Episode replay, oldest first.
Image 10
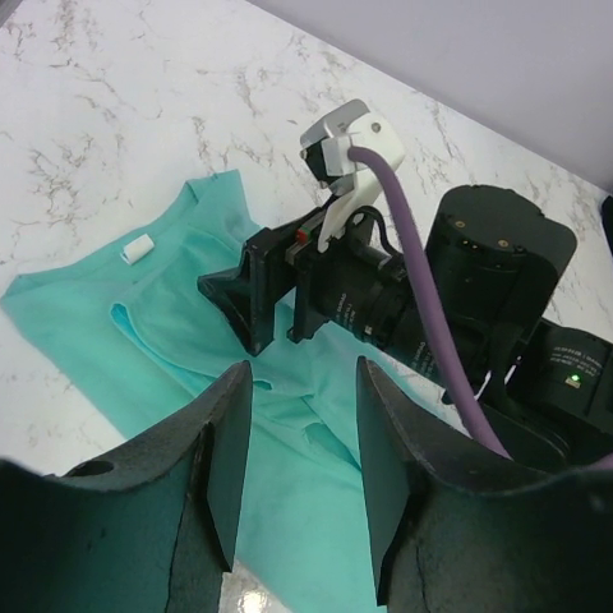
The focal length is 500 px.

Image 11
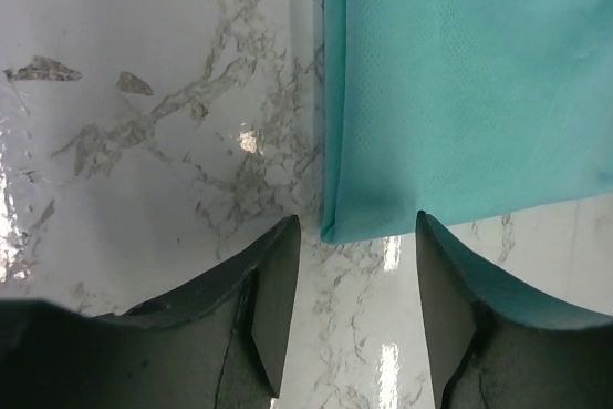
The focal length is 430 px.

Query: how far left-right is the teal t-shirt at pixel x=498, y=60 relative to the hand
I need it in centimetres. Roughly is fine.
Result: 5 centimeters right.
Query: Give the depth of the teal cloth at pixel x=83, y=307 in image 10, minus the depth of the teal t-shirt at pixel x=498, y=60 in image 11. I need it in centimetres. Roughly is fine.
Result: 22 centimeters.
